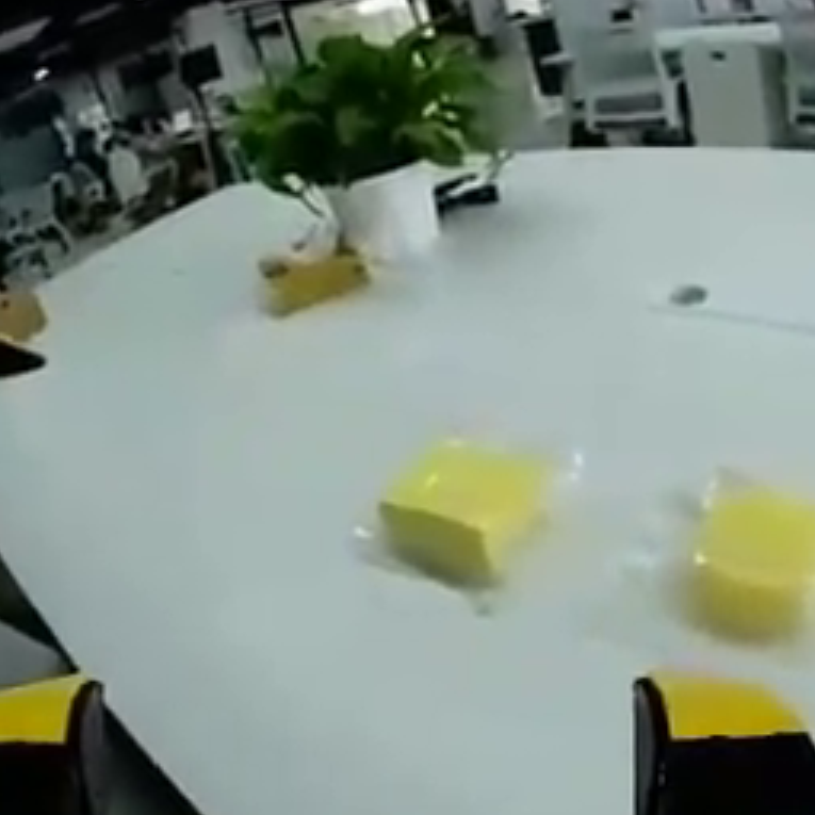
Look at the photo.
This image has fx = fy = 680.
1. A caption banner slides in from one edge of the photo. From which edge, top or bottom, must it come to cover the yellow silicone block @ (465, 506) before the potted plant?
Bottom.
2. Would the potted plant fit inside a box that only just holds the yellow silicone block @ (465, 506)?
No.
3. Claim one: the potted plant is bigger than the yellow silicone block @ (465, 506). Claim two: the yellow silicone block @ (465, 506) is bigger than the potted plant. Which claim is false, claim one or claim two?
Claim two.
